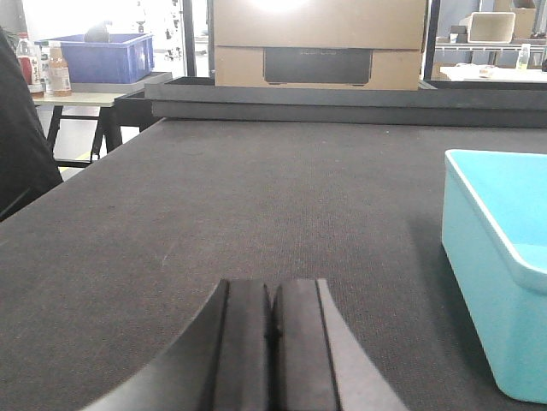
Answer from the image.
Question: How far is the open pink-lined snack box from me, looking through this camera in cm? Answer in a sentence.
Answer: I'd need a view that shows the open pink-lined snack box, and this one doesn't.

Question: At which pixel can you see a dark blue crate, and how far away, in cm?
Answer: <103, 58>, 173.0 cm

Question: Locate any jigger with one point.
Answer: No jigger in view, so I can't say.

